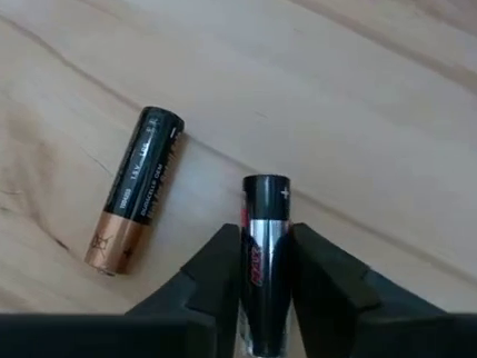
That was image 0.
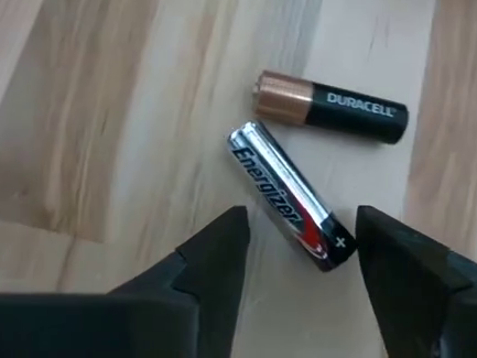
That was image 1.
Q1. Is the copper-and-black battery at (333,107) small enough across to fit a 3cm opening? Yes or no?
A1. yes

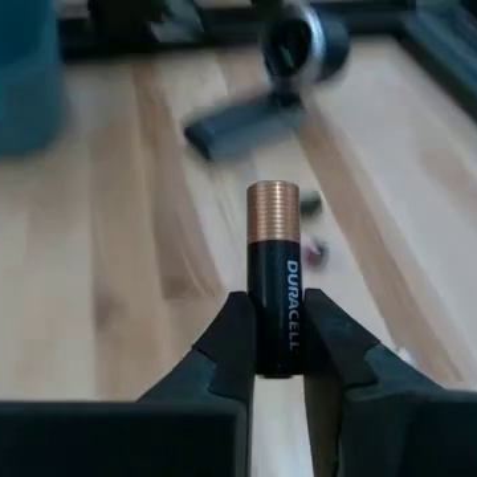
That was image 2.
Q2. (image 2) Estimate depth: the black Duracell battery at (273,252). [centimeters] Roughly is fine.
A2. 10

